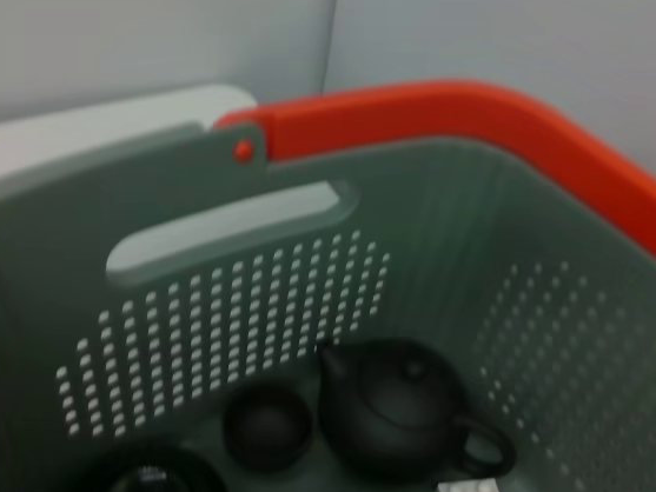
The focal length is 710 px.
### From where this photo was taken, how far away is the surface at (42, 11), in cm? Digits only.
53.2

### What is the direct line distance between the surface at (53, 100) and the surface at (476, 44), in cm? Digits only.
33.8

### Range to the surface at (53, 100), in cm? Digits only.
58.5

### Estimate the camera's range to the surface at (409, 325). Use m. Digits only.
0.405

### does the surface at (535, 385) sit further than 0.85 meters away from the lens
no

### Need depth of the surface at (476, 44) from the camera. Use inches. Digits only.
20.5

